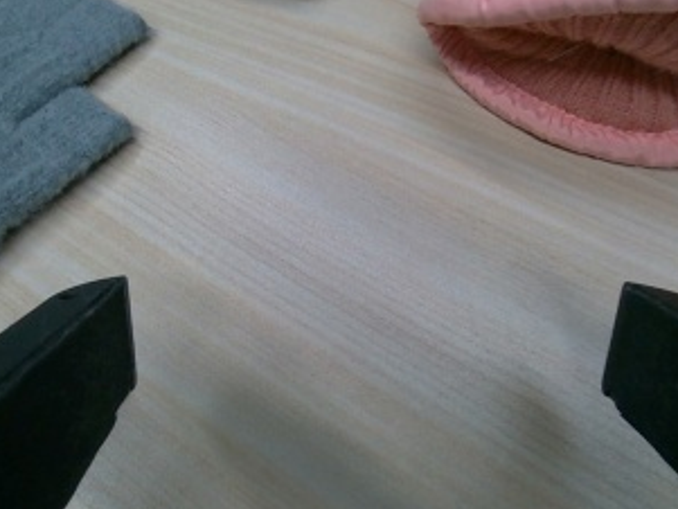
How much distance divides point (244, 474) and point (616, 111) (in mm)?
130

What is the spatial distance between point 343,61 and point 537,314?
0.314 feet

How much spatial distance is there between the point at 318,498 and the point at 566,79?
0.405 feet

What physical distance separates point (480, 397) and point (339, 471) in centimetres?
3.5

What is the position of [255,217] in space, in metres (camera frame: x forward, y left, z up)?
(0.131, 0.022, 0.010)

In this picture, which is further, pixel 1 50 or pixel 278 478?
pixel 1 50

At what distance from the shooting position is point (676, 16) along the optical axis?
0.106 m

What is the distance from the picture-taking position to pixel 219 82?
152 millimetres

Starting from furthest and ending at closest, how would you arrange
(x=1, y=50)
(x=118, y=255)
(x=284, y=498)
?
(x=1, y=50), (x=118, y=255), (x=284, y=498)

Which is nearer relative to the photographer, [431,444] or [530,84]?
[431,444]

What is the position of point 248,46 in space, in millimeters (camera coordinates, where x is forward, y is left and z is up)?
(159, 30, 68)

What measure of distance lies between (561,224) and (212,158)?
0.097 m

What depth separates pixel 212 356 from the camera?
114 mm

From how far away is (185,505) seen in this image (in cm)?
10.0

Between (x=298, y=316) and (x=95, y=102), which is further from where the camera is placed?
(x=95, y=102)

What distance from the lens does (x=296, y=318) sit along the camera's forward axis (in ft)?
0.388

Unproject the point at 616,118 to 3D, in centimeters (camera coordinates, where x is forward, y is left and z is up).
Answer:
(13.4, -7.4, 3.7)

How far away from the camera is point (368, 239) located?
0.419ft

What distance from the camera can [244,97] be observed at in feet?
0.489

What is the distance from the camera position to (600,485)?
103 millimetres

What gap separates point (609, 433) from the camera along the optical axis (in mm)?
107

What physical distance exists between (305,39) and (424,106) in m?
0.047

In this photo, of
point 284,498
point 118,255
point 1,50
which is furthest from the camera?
point 1,50
